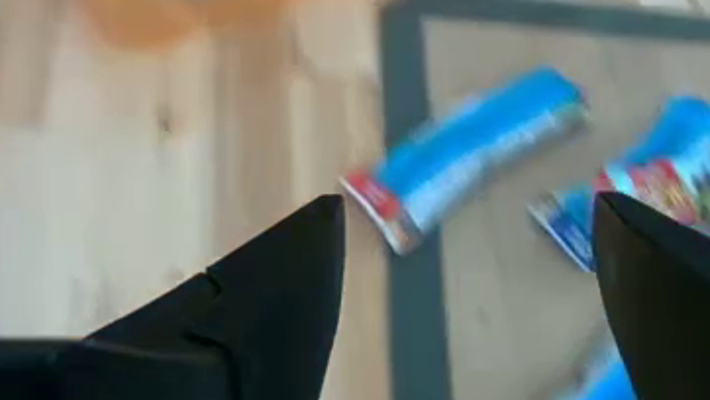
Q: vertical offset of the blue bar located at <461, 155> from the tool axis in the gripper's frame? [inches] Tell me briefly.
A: Go 2.4 inches down.
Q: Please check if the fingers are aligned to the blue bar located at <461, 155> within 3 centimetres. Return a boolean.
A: False
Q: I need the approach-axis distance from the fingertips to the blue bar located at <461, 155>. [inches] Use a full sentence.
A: The approach-axis offset between the TCP and the blue bar located at <461, 155> is 6.7 inches.
